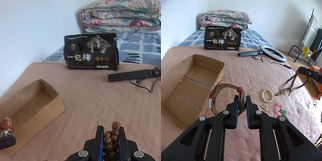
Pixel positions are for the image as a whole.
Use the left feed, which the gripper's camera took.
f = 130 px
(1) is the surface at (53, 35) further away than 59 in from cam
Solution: No.
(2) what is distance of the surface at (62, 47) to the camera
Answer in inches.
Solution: 39.0 in.
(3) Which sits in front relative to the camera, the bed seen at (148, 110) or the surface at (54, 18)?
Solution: The bed seen at (148, 110).
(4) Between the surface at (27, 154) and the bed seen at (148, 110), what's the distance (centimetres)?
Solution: 36.3 cm.
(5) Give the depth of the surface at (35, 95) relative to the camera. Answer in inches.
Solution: 18.8 in.
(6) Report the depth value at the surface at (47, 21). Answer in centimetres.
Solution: 82.3 cm.
